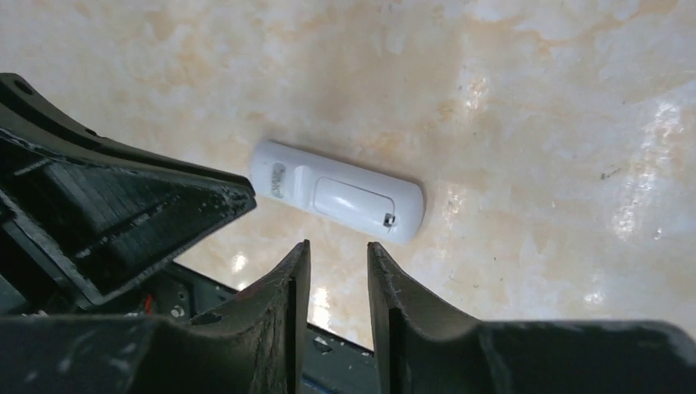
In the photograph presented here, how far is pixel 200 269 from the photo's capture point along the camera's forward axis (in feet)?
1.240

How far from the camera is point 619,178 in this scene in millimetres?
195

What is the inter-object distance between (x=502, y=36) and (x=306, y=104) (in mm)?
139

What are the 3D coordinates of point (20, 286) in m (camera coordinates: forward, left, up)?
(0.134, 0.125, -0.033)

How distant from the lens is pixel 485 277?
0.801 ft

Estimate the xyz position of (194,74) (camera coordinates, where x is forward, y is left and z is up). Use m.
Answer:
(0.308, 0.135, 0.109)

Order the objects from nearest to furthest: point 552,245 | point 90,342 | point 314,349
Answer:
1. point 90,342
2. point 552,245
3. point 314,349

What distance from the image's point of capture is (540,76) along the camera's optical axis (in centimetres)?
19.9

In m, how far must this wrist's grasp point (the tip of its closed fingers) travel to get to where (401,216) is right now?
0.096

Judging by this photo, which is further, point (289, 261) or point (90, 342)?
point (289, 261)

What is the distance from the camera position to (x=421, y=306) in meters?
0.081

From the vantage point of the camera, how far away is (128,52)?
0.337m

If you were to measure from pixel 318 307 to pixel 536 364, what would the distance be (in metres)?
0.301

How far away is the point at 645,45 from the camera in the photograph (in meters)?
0.176

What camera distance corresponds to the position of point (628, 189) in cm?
19.5

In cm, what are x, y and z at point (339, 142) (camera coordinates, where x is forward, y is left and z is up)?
(26.5, 0.7, 4.2)

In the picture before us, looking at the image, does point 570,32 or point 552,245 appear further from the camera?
point 552,245

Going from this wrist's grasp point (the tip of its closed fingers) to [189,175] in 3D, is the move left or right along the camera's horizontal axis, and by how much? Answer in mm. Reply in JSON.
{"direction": "left", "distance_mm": 71}

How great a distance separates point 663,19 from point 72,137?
0.928ft

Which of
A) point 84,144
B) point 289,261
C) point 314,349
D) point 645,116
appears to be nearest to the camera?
point 289,261

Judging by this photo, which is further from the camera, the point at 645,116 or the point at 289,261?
the point at 645,116

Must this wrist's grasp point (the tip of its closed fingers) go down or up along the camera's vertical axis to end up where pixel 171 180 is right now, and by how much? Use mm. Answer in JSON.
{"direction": "up", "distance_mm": 29}

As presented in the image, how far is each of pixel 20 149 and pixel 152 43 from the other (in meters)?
0.232

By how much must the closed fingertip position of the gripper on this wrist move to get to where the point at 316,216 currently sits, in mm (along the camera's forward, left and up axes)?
(144, 22, 7)

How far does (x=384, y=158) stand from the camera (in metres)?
0.253

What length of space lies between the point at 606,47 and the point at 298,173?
199 mm

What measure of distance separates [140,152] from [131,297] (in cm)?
30.7
